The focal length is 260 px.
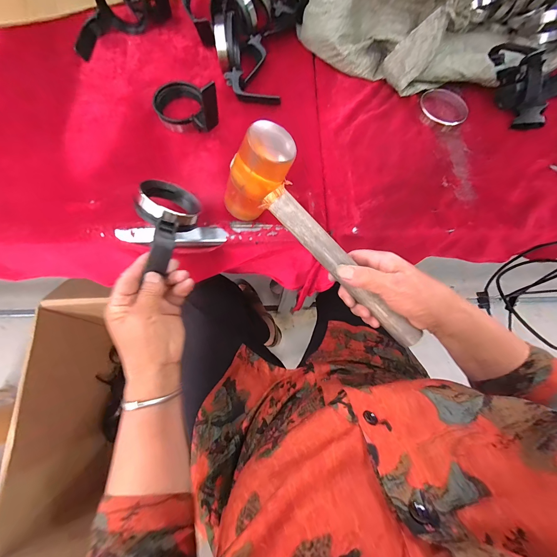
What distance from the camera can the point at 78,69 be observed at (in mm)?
417

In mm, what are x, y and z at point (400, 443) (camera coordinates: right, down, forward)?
(93, 126, 200)

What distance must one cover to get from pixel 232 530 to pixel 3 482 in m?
0.669

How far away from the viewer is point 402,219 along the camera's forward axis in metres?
0.340

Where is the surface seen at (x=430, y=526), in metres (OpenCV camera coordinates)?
(0.094, 0.155, 0.164)

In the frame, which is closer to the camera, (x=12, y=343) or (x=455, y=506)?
(x=455, y=506)

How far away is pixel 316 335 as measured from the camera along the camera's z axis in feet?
1.684

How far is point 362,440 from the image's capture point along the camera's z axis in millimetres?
203

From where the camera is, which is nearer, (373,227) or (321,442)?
(321,442)

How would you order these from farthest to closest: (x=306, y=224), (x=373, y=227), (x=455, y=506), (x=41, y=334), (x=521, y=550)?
1. (x=41, y=334)
2. (x=373, y=227)
3. (x=306, y=224)
4. (x=455, y=506)
5. (x=521, y=550)

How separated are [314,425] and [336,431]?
0.019 metres

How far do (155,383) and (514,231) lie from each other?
1.500 feet

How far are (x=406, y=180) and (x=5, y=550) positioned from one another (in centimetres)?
101.2

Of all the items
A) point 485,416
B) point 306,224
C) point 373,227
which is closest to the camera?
point 485,416

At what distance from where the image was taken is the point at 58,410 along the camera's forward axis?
679 mm

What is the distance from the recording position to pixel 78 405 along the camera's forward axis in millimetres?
733

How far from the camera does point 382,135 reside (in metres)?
0.378

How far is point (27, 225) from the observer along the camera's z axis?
342 millimetres

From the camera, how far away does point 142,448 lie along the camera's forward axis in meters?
0.250

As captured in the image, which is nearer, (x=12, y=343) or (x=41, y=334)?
(x=41, y=334)

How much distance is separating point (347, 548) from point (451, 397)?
13.7 cm

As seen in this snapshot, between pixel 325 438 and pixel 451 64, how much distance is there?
20.42 inches

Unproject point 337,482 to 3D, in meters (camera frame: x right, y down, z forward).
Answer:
(0.044, 0.152, 0.196)
